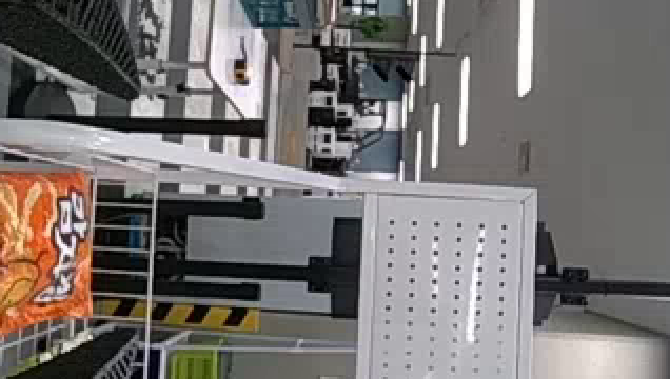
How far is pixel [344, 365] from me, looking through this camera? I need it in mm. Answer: 2143
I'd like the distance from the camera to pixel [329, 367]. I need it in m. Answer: 2.143
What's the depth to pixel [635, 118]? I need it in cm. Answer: 266.3
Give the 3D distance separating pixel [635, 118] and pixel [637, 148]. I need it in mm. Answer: 187
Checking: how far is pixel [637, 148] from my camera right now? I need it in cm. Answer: 259.9
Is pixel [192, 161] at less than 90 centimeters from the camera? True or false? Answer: true
